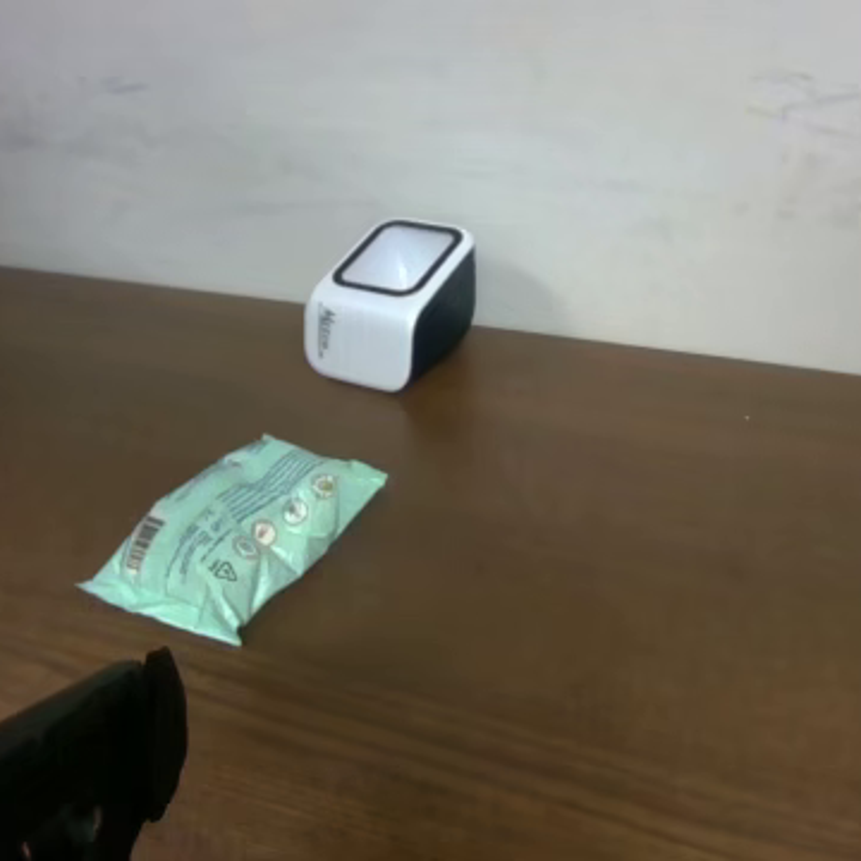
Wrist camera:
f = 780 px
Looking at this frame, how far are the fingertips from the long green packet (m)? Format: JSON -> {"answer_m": 0.277}
